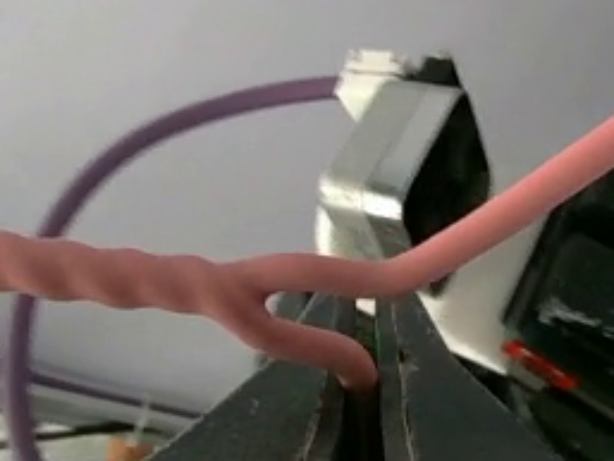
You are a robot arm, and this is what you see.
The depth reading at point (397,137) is 22.7 centimeters.
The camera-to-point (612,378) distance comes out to 22.8 centimeters.
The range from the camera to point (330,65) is 63.1 centimeters.
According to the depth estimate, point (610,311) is 22.0 centimeters from the camera.
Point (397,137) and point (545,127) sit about 47.9 centimeters from each other.
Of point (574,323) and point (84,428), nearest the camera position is point (574,323).
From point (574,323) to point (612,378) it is 1.9 centimeters.
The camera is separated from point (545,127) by 67.7 centimeters.
